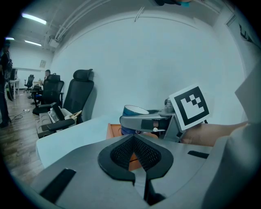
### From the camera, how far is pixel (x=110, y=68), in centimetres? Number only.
58.7

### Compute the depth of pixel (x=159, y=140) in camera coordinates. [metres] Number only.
0.079

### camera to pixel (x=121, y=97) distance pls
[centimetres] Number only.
58.2

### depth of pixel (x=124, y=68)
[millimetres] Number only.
547

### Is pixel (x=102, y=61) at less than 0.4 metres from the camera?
No

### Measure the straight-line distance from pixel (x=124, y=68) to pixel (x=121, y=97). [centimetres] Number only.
28.5

